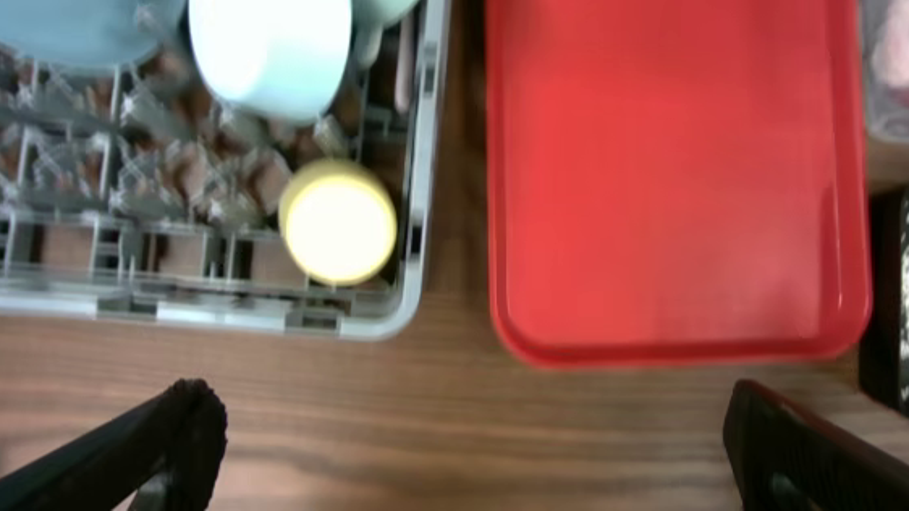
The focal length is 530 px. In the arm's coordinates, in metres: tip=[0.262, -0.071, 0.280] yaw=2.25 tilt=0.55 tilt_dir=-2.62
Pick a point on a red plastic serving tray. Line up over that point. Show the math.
Red plastic serving tray: at (680, 246)
Where the gripper would land: (433, 302)
Gap right in the picture ≈ 0.187 m
Gap up in the picture ≈ 0.043 m
Picture right, in the arm's axes = (cos(yaw), sin(yaw)) = (cos(2.25), sin(2.25)) = (-0.628, 0.778)
Picture up, in the arm's axes = (-sin(yaw), cos(yaw)) = (-0.778, -0.628)
Move = gap right × picture right + gap up × picture up = 0.187 × (-0.628, 0.778) + 0.043 × (-0.778, -0.628) = (-0.151, 0.118) m
Goal = tip + move = (0.262, -0.071) + (-0.151, 0.118) = (0.111, 0.047) m
Distance to move = √((-0.151)² + 0.118²) = 0.192 m
Lined up to begin with (within 0.02 m)? 0.192 ≥ 0.02, so no
